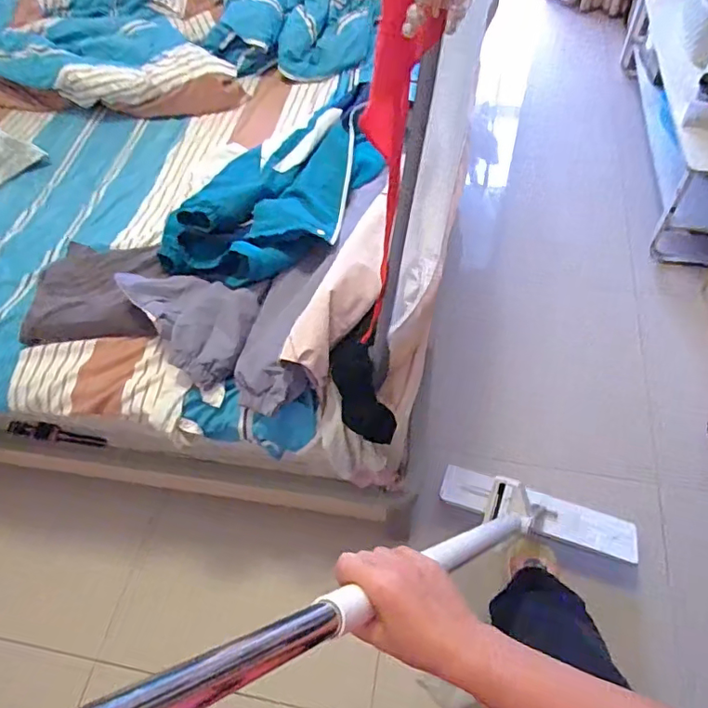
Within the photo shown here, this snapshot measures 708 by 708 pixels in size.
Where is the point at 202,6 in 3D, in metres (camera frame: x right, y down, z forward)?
(-0.443, -1.012, 1.574)

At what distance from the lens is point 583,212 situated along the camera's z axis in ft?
7.370

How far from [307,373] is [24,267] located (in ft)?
2.519

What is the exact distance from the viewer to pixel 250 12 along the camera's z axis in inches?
55.32

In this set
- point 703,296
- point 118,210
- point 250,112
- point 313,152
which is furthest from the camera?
point 703,296

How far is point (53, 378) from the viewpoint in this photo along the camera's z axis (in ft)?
3.180

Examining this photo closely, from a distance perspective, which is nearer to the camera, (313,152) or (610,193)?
(313,152)

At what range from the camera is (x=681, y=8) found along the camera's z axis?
168.7 centimetres

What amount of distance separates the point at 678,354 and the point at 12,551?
1793 mm

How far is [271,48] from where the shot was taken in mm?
1430

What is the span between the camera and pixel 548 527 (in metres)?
1.165

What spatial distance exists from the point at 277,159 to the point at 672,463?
48.71 inches

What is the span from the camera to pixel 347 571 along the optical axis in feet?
1.439

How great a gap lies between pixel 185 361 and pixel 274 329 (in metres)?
0.159

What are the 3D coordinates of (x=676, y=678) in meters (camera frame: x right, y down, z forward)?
(0.768, 0.773, 1.284)

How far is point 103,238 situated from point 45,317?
0.815 ft

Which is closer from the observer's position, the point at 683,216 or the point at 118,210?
the point at 118,210

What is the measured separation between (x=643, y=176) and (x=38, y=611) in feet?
7.165

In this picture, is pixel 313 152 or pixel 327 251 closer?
pixel 327 251

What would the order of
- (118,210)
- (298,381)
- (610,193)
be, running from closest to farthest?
(298,381) < (118,210) < (610,193)

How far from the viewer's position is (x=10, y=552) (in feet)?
4.404

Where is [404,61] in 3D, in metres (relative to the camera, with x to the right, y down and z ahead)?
(0.044, -0.254, 0.469)

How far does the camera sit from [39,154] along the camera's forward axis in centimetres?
130.4
